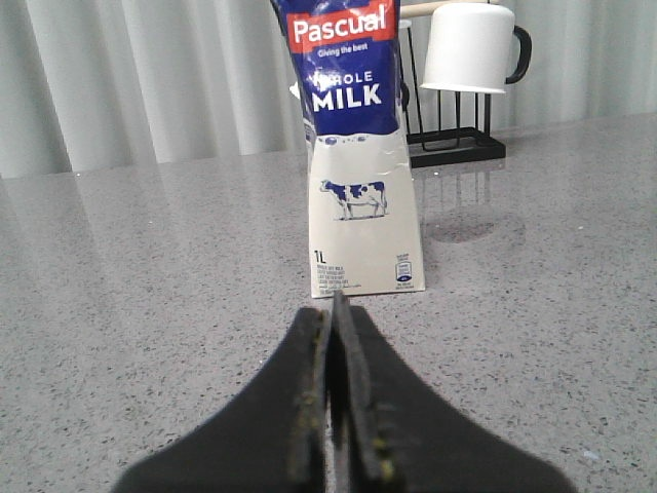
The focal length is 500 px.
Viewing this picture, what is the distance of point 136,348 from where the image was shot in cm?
30.2

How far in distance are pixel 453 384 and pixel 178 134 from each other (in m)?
0.64

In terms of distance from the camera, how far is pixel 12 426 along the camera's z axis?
248 mm

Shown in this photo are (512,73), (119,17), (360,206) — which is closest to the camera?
(360,206)

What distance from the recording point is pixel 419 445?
0.213 ft

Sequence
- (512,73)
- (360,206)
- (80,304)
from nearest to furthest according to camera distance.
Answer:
(360,206) → (80,304) → (512,73)

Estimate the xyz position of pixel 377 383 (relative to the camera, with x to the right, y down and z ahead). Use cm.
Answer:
(0.8, 2.6, 8.2)

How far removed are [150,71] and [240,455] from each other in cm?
75.5

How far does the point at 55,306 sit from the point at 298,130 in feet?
1.61

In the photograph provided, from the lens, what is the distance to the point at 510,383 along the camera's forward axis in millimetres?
238

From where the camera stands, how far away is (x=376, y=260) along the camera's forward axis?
0.31 meters

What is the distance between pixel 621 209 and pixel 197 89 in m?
0.58

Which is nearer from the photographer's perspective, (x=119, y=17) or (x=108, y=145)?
(x=119, y=17)

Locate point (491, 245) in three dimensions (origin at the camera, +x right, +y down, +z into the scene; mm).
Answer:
(122, 17, 380)

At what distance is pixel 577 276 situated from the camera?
0.32m

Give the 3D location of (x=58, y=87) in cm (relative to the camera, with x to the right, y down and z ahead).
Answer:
(-39.2, -19.6, 73.3)

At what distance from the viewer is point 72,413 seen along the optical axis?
25.3 cm

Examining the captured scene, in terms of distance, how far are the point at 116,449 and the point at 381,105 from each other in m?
0.21

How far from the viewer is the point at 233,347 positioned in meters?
0.29

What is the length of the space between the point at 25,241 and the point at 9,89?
36.6 centimetres

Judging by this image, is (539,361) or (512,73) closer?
(539,361)

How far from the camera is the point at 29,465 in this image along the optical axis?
0.730 ft

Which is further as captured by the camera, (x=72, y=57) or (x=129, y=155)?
(x=129, y=155)
